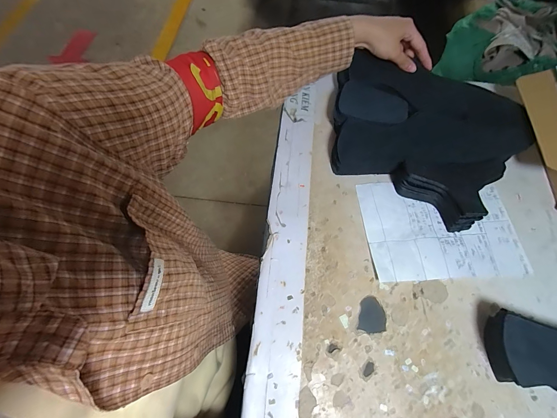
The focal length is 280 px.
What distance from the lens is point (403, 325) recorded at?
33.7 cm

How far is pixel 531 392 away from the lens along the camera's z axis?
1.020 feet

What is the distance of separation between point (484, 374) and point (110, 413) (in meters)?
0.38

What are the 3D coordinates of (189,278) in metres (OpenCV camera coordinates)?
(-0.080, 0.062, 0.247)

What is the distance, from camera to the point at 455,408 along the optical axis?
304mm

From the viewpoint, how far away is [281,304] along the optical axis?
34.4cm

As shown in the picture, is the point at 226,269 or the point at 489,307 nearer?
the point at 489,307

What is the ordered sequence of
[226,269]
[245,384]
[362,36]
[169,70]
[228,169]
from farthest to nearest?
[228,169] > [226,269] > [362,36] > [245,384] > [169,70]

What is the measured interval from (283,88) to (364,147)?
0.477 ft

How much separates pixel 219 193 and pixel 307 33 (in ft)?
3.60

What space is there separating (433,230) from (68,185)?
41.2 cm

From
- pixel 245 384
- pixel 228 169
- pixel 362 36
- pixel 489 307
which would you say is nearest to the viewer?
pixel 245 384

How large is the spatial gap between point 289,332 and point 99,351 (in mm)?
206

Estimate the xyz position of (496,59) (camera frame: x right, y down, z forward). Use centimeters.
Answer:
(69.1, -47.5, 87.5)

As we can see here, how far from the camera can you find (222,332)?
0.37 m

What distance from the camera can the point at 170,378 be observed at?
0.23 m

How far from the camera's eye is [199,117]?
32.6 cm

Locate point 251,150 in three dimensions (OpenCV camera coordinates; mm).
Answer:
(-149, -319, 1506)

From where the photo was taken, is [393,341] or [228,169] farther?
[228,169]

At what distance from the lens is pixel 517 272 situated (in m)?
0.37

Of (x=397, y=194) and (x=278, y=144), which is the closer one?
(x=397, y=194)

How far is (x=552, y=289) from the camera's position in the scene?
0.36m

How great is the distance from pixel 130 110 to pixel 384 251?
0.33m
